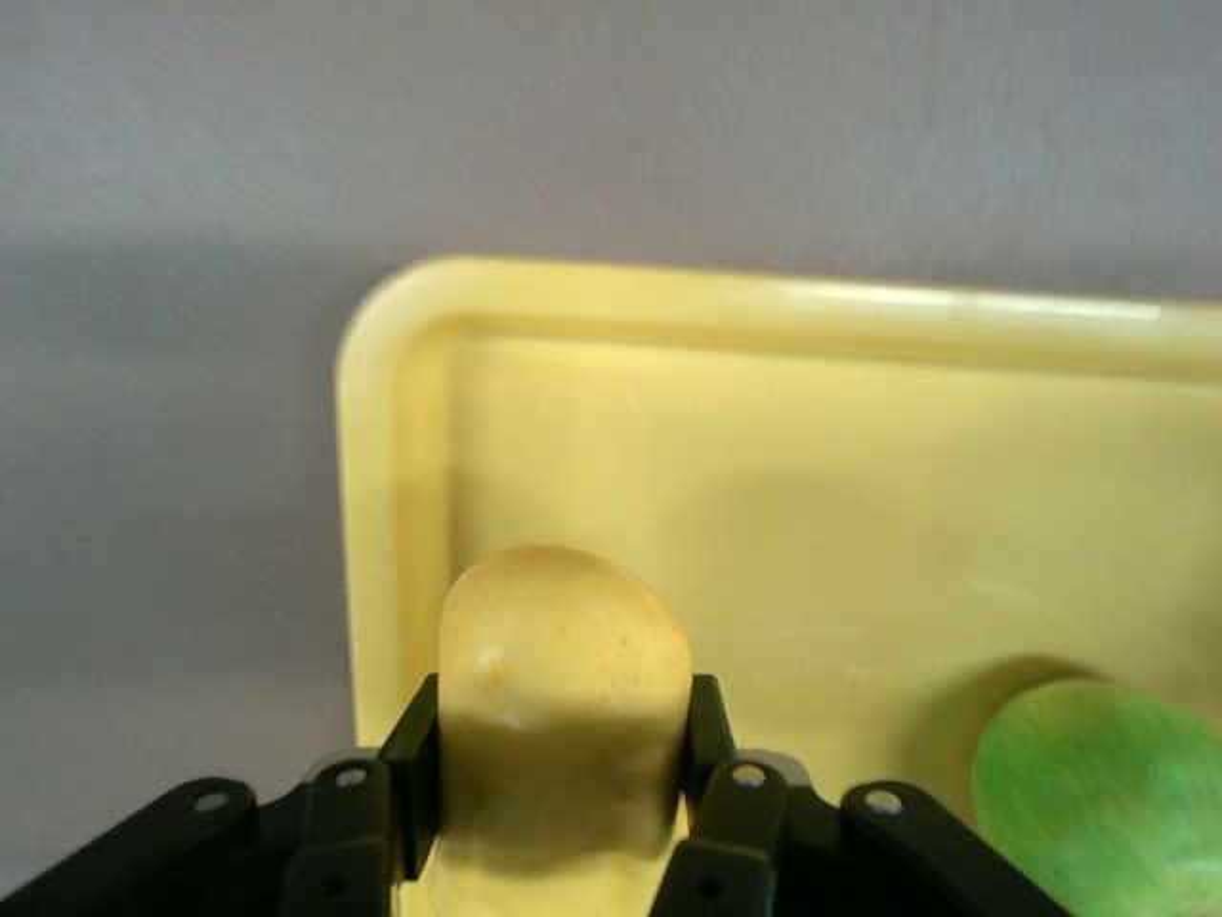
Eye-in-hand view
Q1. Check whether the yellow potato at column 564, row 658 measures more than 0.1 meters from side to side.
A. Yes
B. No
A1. B

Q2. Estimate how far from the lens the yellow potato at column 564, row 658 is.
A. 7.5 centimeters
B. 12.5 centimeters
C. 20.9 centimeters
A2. B

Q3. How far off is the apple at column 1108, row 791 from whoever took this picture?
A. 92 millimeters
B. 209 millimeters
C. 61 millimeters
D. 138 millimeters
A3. B

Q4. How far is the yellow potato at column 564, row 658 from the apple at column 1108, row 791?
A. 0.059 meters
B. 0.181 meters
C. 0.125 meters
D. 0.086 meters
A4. B

